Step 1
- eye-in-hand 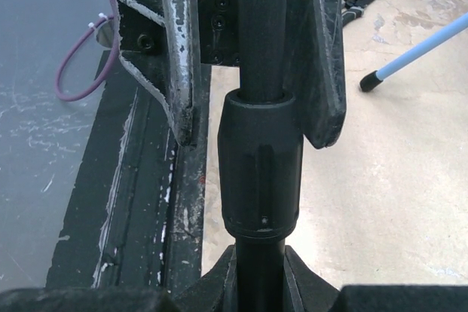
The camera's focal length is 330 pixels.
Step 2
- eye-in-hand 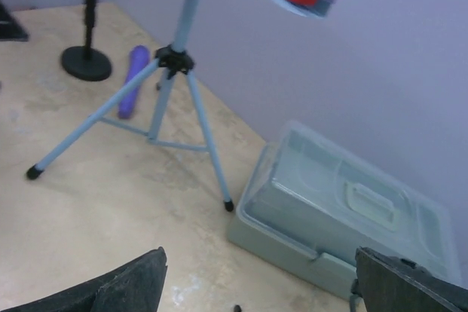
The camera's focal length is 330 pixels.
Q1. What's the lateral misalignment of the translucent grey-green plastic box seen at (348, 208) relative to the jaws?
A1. 14.7 centimeters right

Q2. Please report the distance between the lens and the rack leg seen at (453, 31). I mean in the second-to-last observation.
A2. 33.6 centimeters

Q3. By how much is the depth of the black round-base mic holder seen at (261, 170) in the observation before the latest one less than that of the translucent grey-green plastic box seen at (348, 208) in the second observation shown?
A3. 46.6 centimeters

